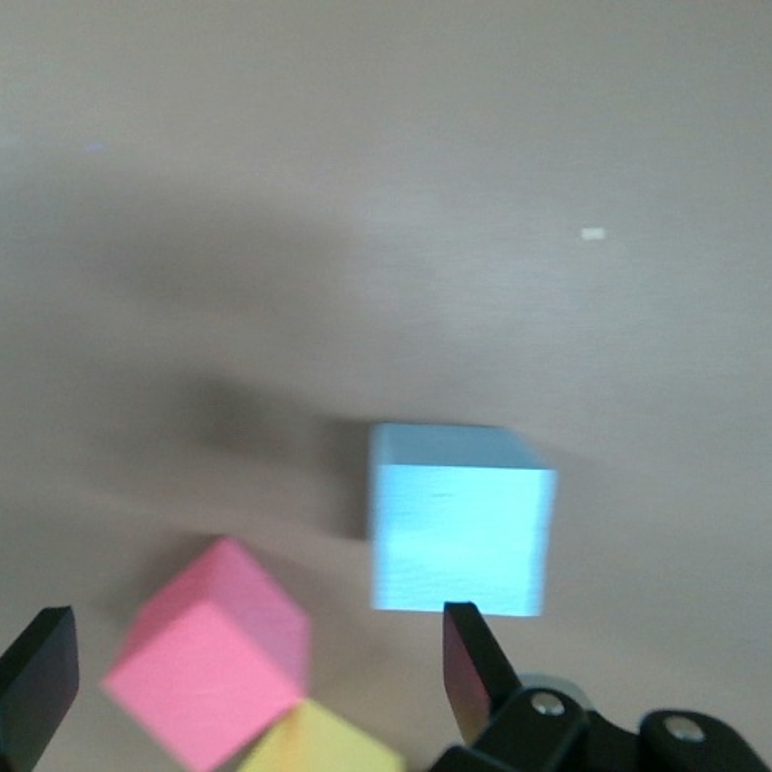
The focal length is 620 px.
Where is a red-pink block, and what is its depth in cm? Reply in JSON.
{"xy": [209, 666], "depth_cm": 24.9}
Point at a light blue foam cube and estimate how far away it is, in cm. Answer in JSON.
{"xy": [460, 497], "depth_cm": 22.8}
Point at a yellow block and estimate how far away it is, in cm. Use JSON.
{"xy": [309, 740], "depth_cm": 30.0}
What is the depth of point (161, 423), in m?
0.291
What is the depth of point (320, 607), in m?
0.303
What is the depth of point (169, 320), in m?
0.282
